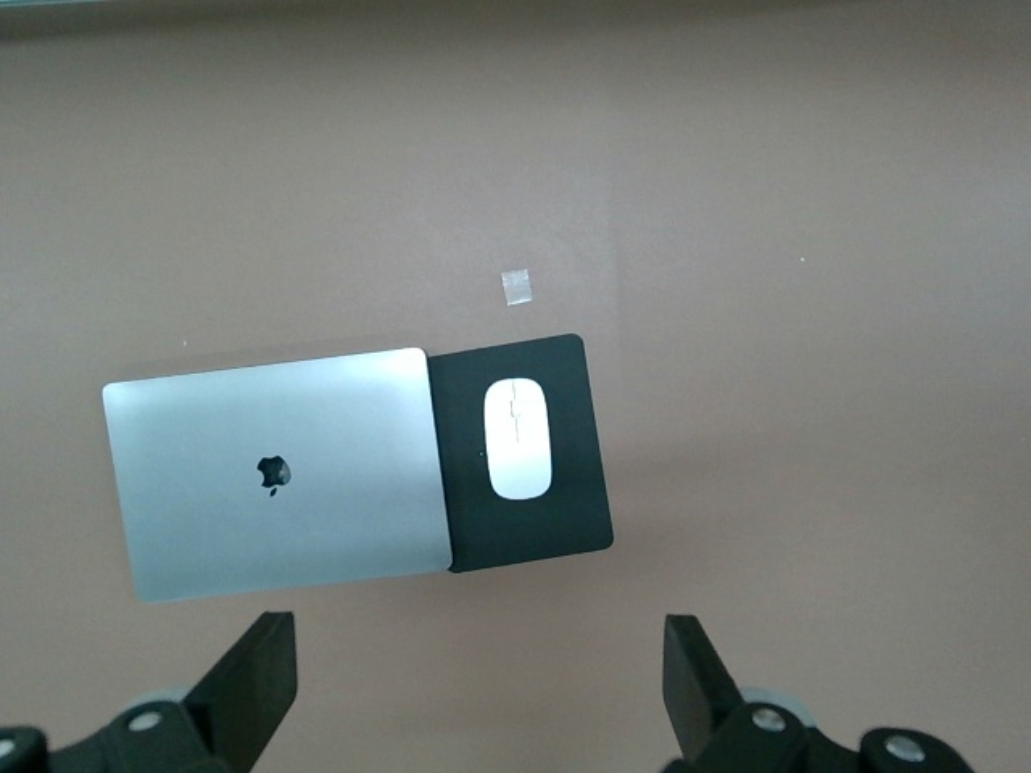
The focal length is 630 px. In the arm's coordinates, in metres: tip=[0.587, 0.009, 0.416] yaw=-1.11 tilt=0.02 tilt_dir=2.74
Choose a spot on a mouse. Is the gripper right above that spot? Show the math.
Mouse: at (517, 434)
Going straight down, the gripper lands at: (516, 415)
Error right in the picture ≈ 0.001 m
Error up in the picture ≈ -0.017 m
Picture right, in the arm's axes = (cos(yaw), sin(yaw)) = (cos(-1.11), sin(-1.11)) = (0.445, -0.896)
Picture up, in the arm's axes = (-sin(yaw), cos(yaw)) = (0.896, 0.445)
Move = error right × picture right + error up × picture up = 0.001 × (0.445, -0.896) + (-0.017) × (0.896, 0.445) = (-0.015, -0.008) m
New position = tip + move = (0.587, 0.009) + (-0.015, -0.008) = (0.572, 0.001) m
Length of the move = √((-0.015)² + (-0.008)²) = 0.017 m
Lined up (within 0.02 m)? 0.017 < 0.02, so yes
